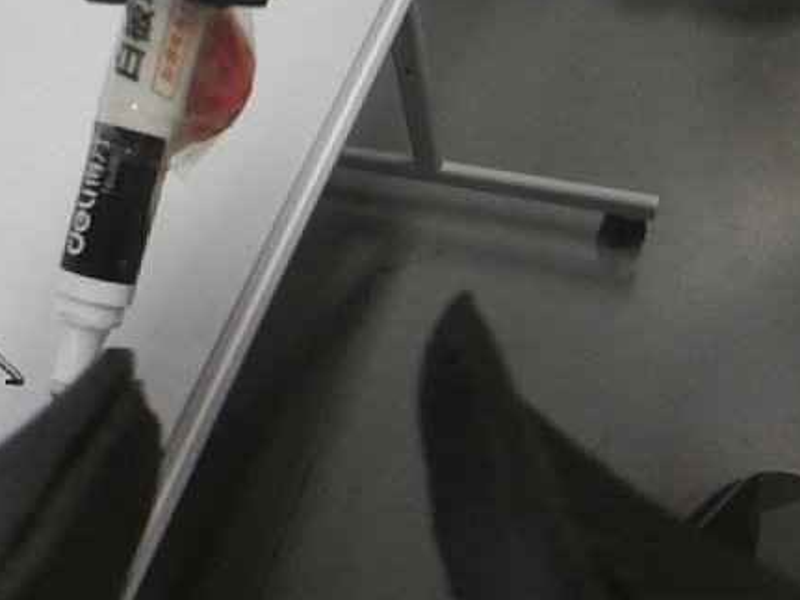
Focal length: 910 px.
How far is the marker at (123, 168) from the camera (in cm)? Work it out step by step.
Actual size: about 1.3 cm
Edge pixels: (88, 160), (162, 178)
Apparent size = sqrt((162 - 88)^2 + (178 - 160)^2) = 76 px
Depth = focal length * actual size / apparent size = 910 * 1.3 / 76 = 15.6 cm
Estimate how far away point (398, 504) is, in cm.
112.9
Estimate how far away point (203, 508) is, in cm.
119.3
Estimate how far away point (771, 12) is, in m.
1.451
